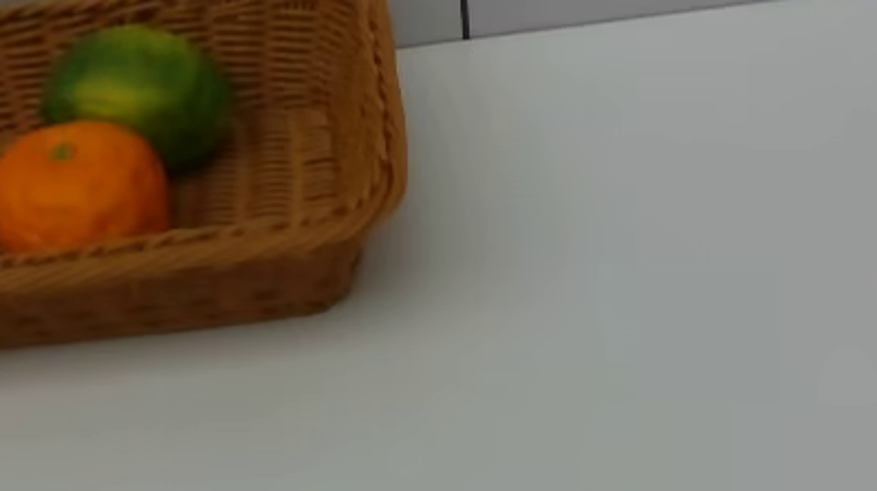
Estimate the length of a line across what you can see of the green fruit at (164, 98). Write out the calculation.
Physical size ≈ 7.7 cm
Endpoints: (61, 59), (230, 123)
Apparent size = √((230 − 61)² + (123 − 59)²) = 181 px
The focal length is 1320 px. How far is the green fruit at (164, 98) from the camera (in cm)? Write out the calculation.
Distance = focal length × physical size / apparent size = 1320 × 7.7 / 181 = 56.2 cm
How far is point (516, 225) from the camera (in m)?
0.572
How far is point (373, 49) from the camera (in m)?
0.552
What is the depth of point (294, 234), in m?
0.475
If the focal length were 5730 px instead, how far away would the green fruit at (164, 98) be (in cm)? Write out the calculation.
Distance = focal length × physical size / apparent size = 5730 × 7.7 / 181 = 243.8 cm
